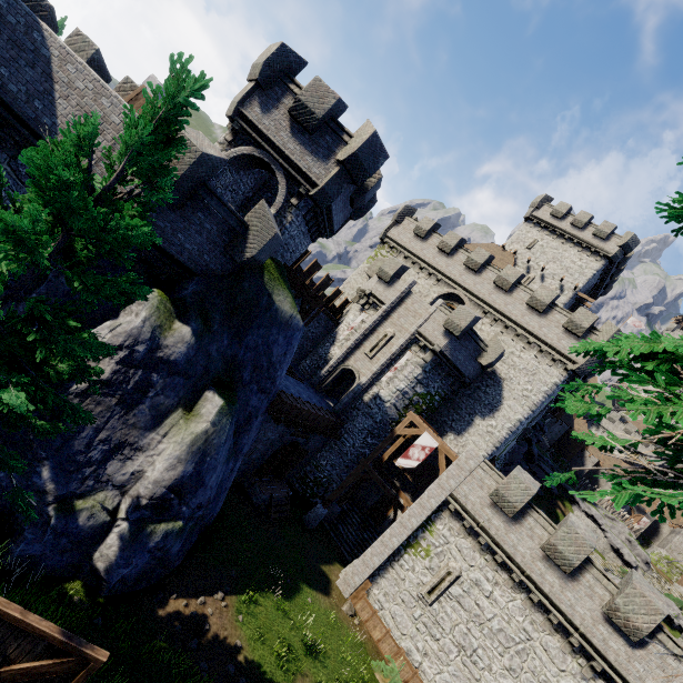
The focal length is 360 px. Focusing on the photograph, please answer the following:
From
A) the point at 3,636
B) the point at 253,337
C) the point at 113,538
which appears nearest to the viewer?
the point at 3,636

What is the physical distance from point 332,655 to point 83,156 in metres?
19.6

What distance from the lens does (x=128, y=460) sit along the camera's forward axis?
36.0 feet

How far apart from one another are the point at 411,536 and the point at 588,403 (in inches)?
794

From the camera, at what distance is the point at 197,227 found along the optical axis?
12.0m

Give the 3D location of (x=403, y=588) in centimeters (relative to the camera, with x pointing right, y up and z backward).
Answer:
(334, -1323, -1912)

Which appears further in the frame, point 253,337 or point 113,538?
point 253,337

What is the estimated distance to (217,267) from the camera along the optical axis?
13020 mm

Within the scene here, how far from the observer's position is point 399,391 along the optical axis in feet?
82.4

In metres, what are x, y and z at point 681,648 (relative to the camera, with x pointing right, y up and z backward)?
(13.73, -12.38, -14.45)

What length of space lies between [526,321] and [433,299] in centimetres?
741

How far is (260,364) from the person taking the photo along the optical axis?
1517 cm

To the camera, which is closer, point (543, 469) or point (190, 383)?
point (190, 383)

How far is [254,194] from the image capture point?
19.6m

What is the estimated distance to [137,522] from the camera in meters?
11.0

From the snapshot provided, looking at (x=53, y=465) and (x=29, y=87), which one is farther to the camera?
(x=29, y=87)

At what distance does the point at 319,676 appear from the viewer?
14.0 meters

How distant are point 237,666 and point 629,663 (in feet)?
52.1

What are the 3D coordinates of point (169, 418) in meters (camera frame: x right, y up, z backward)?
(-5.69, -2.53, -11.73)

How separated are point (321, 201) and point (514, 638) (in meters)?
22.0

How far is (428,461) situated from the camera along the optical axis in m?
26.5

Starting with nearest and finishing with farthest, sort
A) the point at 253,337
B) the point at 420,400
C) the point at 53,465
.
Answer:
the point at 53,465
the point at 253,337
the point at 420,400

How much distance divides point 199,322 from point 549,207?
44288 millimetres
